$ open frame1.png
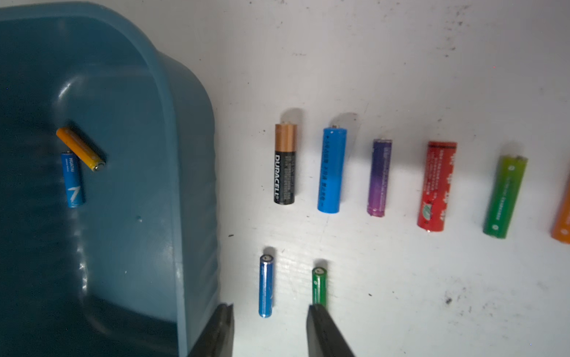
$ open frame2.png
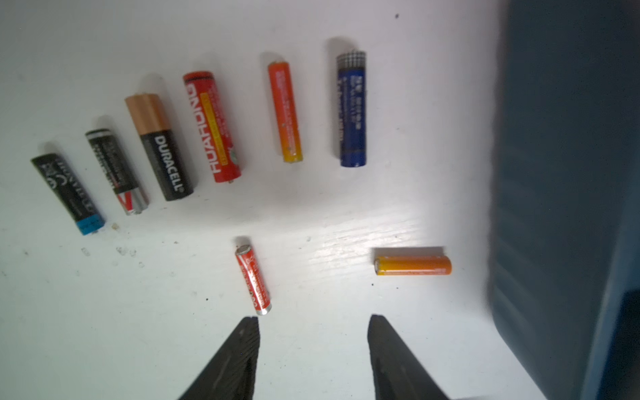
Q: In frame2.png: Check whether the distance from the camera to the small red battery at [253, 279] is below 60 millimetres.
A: Nope.
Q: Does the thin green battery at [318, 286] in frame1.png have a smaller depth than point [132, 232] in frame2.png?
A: Nope.
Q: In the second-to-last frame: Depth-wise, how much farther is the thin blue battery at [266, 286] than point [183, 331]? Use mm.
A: 56
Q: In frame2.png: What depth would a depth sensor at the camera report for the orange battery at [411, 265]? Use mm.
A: 134
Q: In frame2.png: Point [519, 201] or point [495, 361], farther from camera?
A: point [495, 361]
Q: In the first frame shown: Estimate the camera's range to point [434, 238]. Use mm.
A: 160
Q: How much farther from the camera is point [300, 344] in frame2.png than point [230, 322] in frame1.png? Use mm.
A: 72
